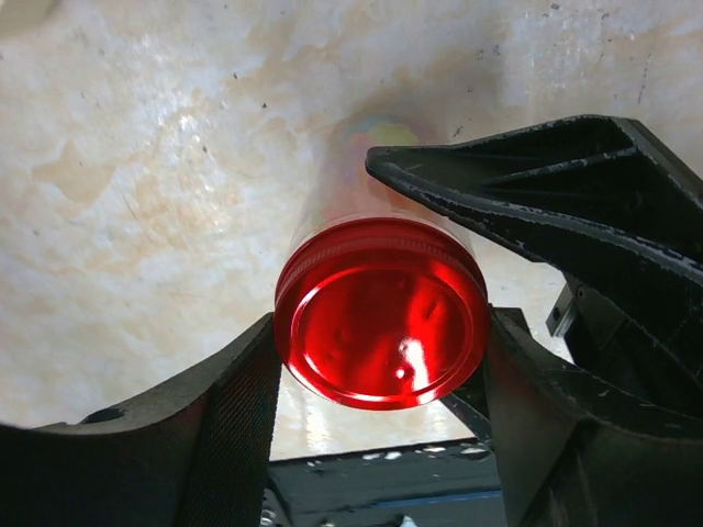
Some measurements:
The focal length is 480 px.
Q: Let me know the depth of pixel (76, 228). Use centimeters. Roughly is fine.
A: Its depth is about 26 cm.
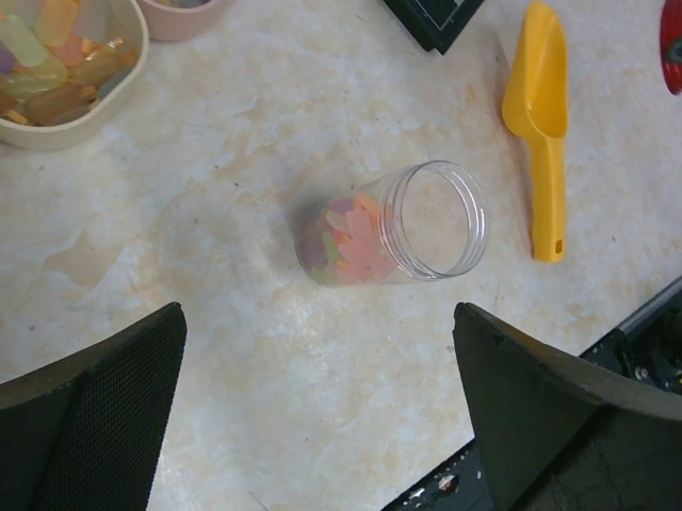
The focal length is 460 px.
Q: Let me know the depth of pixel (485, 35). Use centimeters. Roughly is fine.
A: Its depth is about 45 cm.
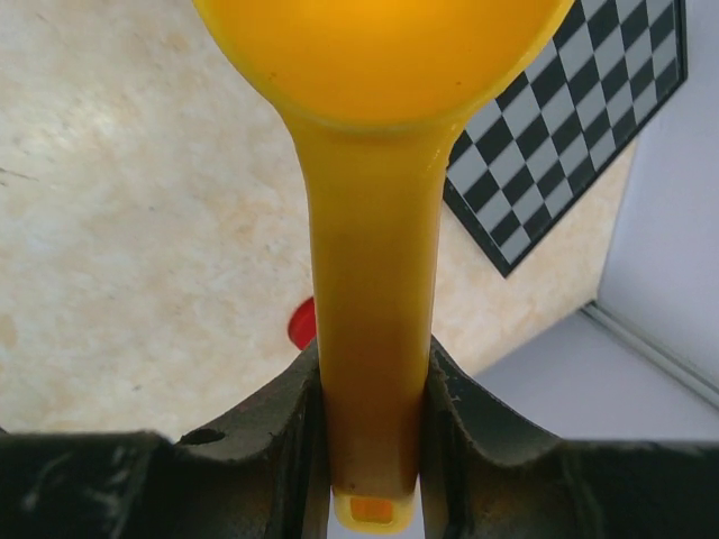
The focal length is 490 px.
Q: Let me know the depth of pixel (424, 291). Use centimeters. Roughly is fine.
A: Its depth is about 9 cm.
